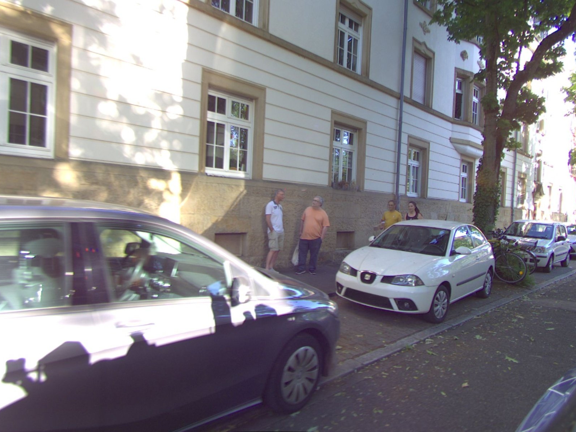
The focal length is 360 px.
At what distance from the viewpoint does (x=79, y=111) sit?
17.7ft

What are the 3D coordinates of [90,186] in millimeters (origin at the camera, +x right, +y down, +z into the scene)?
(-3105, -450, 5471)

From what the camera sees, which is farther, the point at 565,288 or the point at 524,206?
the point at 524,206

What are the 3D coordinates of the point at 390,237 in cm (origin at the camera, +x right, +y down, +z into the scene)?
(183, 37, 649)

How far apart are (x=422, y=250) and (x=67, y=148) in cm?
571

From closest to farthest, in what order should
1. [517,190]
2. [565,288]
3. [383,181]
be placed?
[565,288] → [383,181] → [517,190]

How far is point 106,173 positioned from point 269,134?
358 cm

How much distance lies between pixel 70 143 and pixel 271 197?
4.07m

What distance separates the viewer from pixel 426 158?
13115mm

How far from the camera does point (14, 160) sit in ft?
15.8

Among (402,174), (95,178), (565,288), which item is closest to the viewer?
(95,178)

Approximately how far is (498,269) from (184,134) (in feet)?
24.9

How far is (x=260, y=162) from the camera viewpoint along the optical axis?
7830 mm

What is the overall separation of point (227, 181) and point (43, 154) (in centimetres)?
316

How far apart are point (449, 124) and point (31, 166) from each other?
1361 cm

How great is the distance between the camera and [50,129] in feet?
17.5

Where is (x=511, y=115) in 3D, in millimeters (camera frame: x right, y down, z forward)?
(5844, -2544, 9596)

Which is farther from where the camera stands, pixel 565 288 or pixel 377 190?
pixel 377 190

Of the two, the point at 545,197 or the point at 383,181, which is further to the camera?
the point at 545,197

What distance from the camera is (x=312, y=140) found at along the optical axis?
890 centimetres

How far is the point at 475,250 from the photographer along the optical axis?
21.0ft

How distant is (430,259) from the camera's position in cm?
542

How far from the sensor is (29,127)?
16.6 feet
